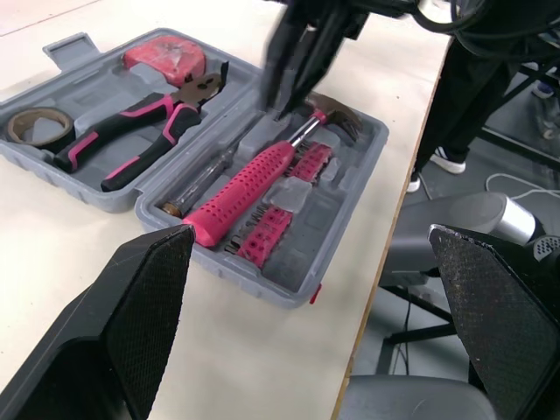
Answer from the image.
What's the distance from my viewpoint to the hammer at pixel (254, 179) in mm?

232

Estimate how far from the lens point (6, 164) is. [mm]

221

Point (126, 57) further away than the open tool case at pixel (280, 283)?

yes

Between point (200, 121) and point (106, 270), which is nearer the lens?

point (106, 270)

closer one? point (119, 143) / point (285, 69)

point (285, 69)

camera to point (532, 220) distance pls
[mm]

371

Not the pixel distance, the real one: how far is the open tool case at pixel (280, 283) from the hammer at pixel (254, 179) in mm?

72

